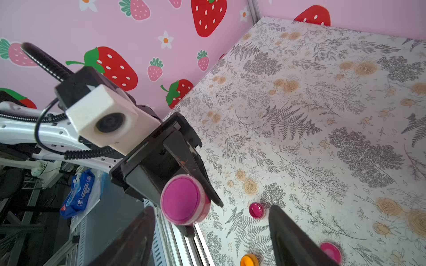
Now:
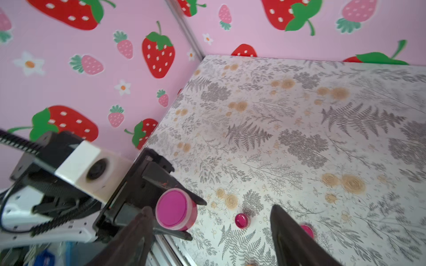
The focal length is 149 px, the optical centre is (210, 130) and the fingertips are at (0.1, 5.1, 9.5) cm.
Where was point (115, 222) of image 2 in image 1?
[126, 179]
